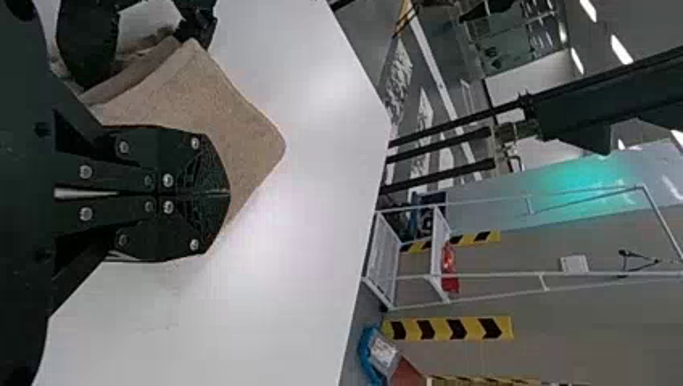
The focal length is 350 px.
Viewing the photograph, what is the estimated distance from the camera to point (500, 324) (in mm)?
1952

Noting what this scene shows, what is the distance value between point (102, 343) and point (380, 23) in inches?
159.25

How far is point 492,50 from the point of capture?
825.3cm

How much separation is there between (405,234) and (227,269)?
251.6 cm

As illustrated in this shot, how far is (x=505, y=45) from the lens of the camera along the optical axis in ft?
26.64

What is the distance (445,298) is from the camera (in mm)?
2077

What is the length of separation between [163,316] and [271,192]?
0.21 meters

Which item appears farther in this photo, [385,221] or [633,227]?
[385,221]

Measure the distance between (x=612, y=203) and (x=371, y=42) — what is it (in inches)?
95.56

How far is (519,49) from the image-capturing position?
8.06 meters

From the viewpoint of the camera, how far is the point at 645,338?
169.3 cm

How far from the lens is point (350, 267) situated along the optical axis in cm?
61.6

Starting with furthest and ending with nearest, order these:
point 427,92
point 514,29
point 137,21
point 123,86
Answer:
point 514,29 > point 427,92 > point 137,21 > point 123,86

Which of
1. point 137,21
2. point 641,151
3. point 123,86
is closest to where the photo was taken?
point 123,86

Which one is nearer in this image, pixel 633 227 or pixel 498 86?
pixel 633 227

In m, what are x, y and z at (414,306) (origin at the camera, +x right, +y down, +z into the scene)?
(0.435, 0.736, 2.233)

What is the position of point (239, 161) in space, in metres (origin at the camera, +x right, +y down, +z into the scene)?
(-0.119, -0.033, 0.386)

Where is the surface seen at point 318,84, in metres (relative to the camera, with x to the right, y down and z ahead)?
(-0.054, -0.203, 0.662)

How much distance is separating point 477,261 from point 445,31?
643.8 centimetres

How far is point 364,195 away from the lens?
72.5 cm

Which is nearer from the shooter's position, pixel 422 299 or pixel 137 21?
pixel 137 21

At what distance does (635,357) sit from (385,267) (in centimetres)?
142.2

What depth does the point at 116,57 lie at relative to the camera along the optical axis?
333 mm
